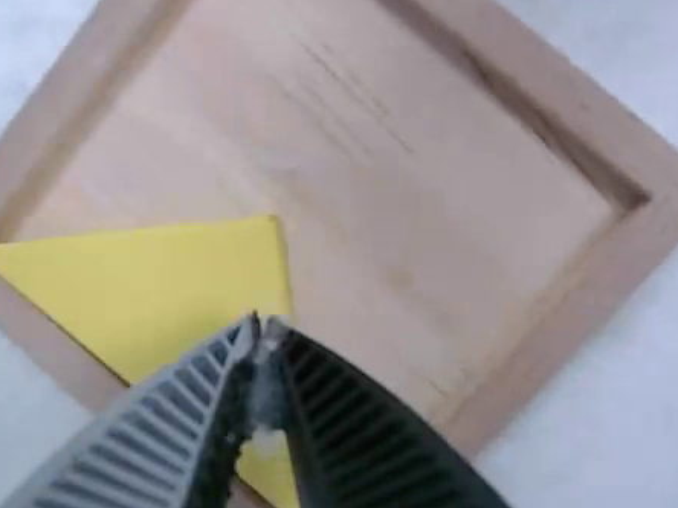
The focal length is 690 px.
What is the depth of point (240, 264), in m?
0.139
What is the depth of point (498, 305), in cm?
14.0
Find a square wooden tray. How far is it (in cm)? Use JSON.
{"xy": [484, 22], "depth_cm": 13.2}
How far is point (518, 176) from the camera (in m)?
0.136
